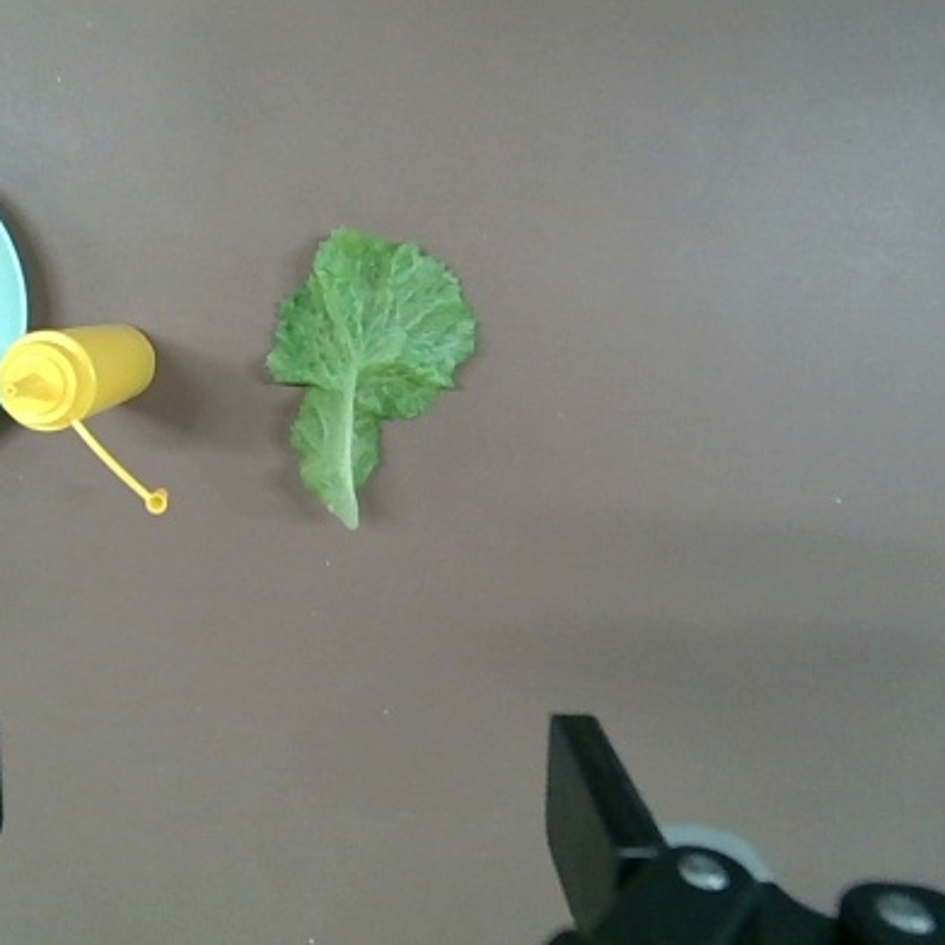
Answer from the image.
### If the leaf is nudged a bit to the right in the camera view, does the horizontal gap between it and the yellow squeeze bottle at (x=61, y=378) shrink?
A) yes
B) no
B

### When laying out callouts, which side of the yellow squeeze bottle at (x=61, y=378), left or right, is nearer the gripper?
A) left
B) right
B

